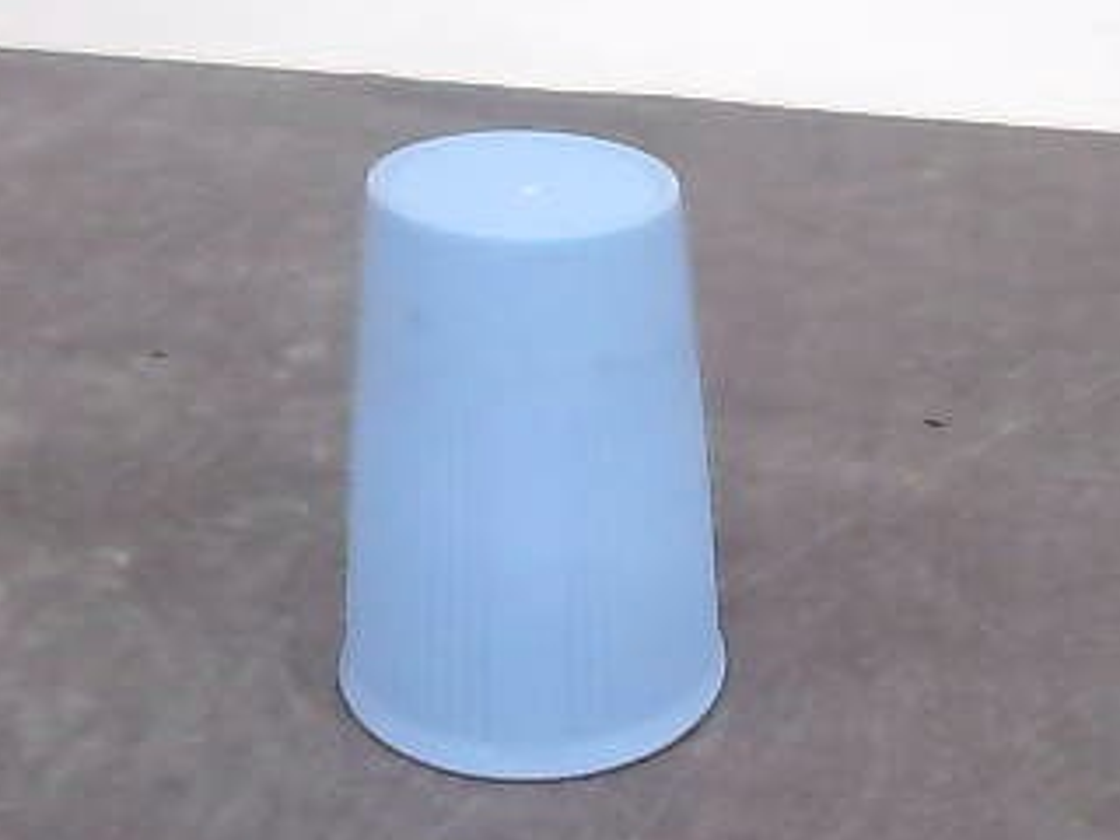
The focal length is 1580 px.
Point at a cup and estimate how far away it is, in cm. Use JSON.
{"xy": [533, 635], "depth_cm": 30.2}
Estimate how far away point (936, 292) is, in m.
0.537
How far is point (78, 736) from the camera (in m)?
0.320
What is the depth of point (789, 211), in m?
0.596
